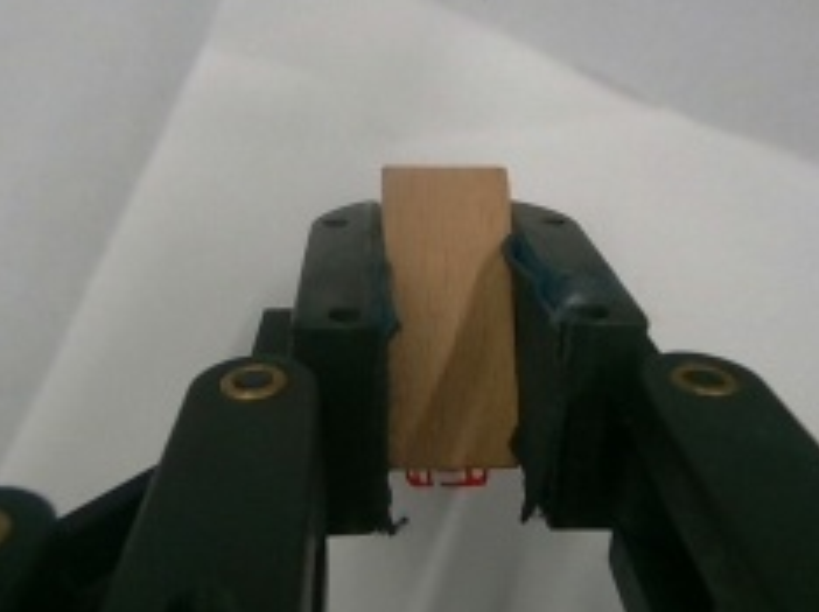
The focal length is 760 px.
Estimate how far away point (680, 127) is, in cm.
13.5
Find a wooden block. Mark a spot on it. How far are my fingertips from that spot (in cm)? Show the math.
Where the fingertips would meet: pixel (433, 285), depth: about 10.8 cm
Wooden block: pixel (446, 204), depth: about 9.7 cm
Ahead = object depth - fingertip depth = 9.7 - 10.8 = -1.1 cm
Right of the fingertips: about 0.1 cm
Down from the fingertips: about -1.0 cm
Straight-line distance = sqrt(ahead^2 + right^2 + down^2) = sqrt((-1.1)^2 + 0.1^2 + (-1.0)^2) = 1.5 cm
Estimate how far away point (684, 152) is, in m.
0.13
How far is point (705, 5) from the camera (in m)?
0.14
